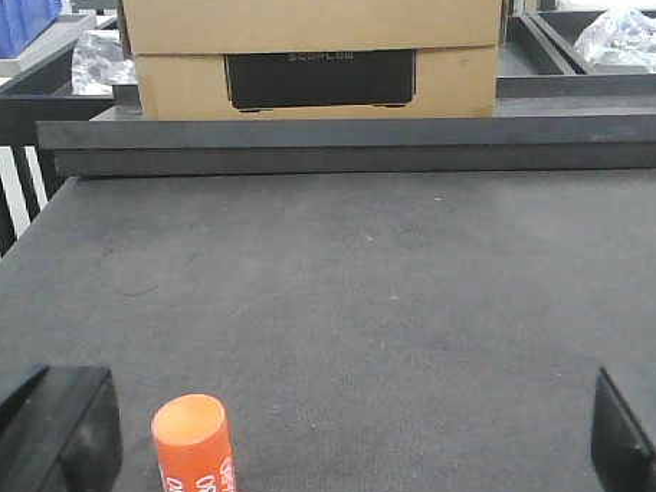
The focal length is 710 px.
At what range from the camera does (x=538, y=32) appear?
5.379 ft

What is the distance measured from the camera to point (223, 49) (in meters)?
0.87

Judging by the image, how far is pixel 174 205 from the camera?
2.886 ft

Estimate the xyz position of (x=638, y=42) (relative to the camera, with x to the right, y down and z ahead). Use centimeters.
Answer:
(69.2, -45.5, 155.7)

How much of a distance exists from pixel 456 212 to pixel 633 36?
99.7 cm

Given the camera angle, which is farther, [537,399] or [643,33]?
[643,33]

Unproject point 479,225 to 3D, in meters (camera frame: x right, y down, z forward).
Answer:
(0.173, -0.024, 0.808)

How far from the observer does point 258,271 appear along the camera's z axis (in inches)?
29.25

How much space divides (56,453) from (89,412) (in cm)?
1.0

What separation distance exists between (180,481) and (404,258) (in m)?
0.37

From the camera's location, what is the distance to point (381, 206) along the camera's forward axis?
2.806 feet

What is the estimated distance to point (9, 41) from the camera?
57.31 inches

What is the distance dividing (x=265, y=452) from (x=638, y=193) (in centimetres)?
57.4

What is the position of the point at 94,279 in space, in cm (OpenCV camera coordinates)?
(-24.0, 3.4, 74.7)

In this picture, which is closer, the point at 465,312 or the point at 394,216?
the point at 465,312

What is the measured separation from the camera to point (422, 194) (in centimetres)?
87.4

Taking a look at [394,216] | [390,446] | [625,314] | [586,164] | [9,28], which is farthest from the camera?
[9,28]

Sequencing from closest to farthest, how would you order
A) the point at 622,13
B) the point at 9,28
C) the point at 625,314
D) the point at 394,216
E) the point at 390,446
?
the point at 390,446 < the point at 625,314 < the point at 394,216 < the point at 9,28 < the point at 622,13

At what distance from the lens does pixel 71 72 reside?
1.58 metres

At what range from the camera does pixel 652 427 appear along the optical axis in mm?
90

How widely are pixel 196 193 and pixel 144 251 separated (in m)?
0.14

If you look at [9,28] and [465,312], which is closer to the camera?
[465,312]

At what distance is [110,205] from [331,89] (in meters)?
0.31
